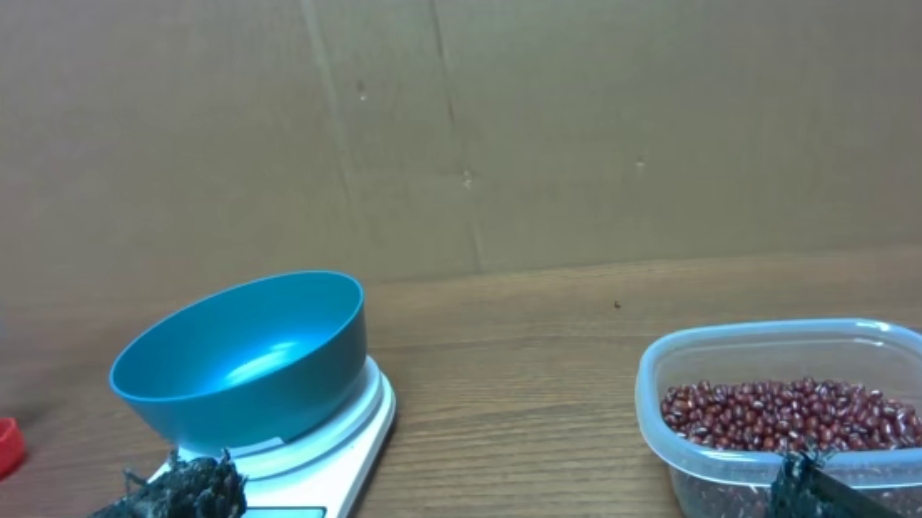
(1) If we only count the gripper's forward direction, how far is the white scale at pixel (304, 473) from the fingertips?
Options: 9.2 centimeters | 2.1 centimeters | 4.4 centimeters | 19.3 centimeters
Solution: 19.3 centimeters
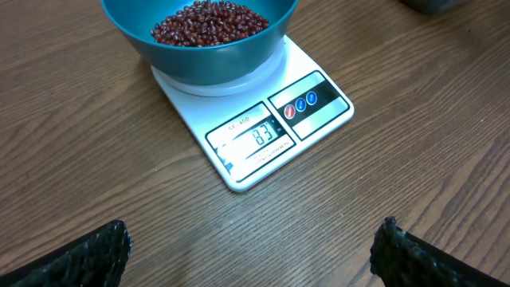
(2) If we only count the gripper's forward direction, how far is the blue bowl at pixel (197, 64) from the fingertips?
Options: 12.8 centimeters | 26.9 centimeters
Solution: 12.8 centimeters
